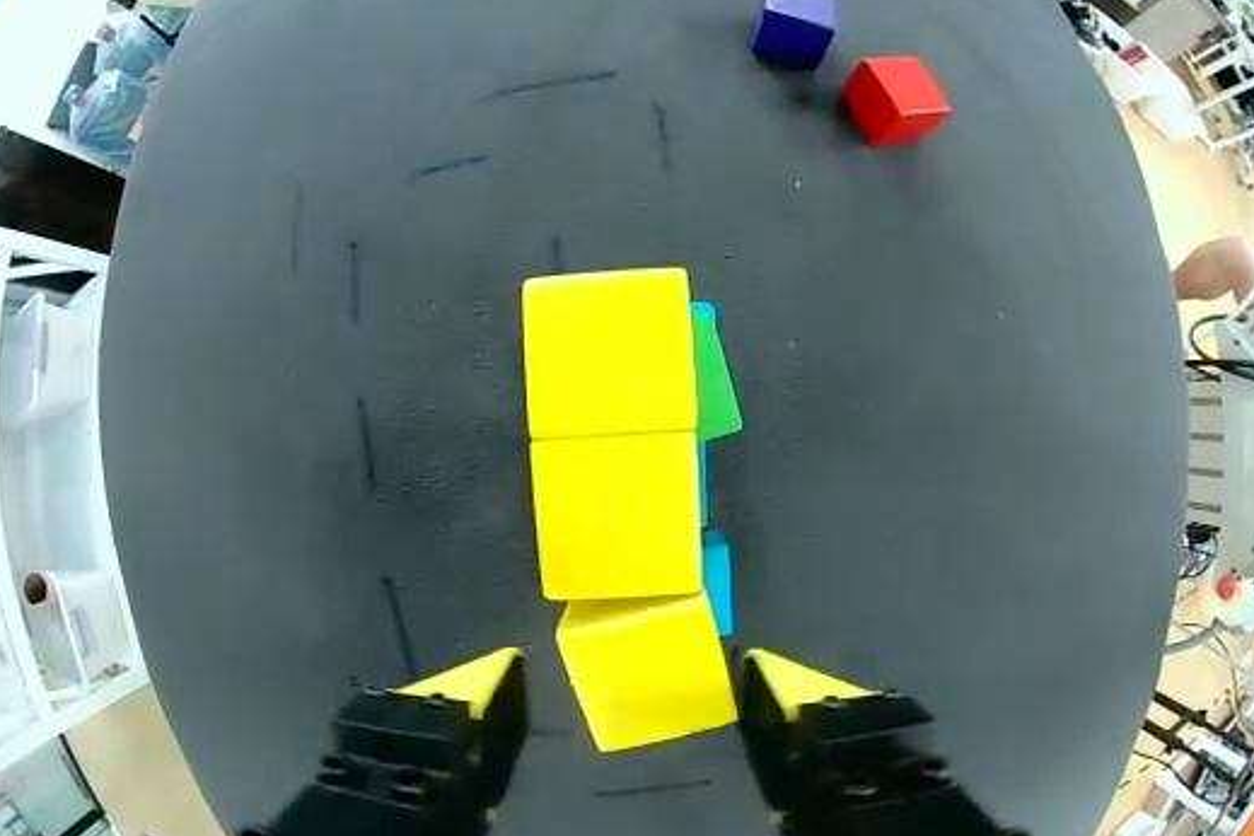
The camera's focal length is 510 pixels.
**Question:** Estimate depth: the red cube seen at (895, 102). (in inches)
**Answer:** 5.4 inches

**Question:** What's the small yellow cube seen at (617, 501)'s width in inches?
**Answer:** 1.1 inches

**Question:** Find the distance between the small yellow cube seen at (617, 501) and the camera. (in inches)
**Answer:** 3.6 inches

